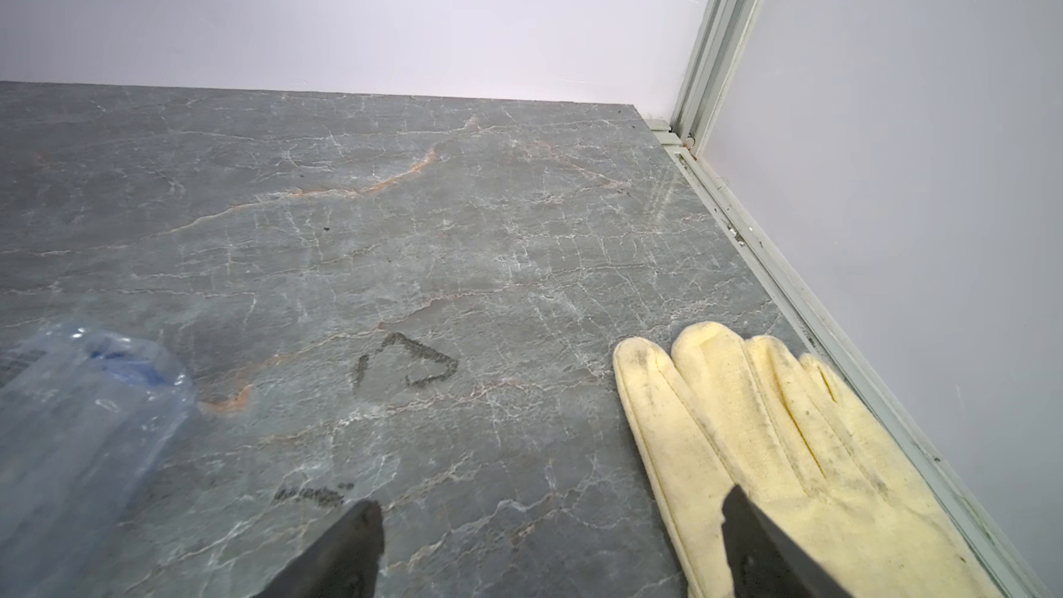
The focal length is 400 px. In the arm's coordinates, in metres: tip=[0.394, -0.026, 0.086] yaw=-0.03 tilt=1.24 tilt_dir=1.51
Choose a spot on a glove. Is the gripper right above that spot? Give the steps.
Glove: at (746, 416)
Where the gripper would land: (530, 593)
Offset right in the image ≈ 0.101 m
Offset up in the image ≈ 0.066 m
Image right, in the arm's axes = (cos(yaw), sin(yaw)) = (cos(-0.03), sin(-0.03)) = (1.000, -0.030)
Image up, in the arm's axes = (-sin(yaw), cos(yaw)) = (0.030, 1.000)
Move = offset right × image right + offset up × image up = 0.101 × (1.000, -0.030) + 0.066 × (0.030, 1.000) = (0.103, 0.063) m
Target = tip + move = (0.394, -0.026) + (0.103, 0.063) = (0.497, 0.037) m
Length of the move = √(0.103² + 0.063²) = 0.121 m
Lined up (within 0.02 m)? 0.121 ≥ 0.02, so no
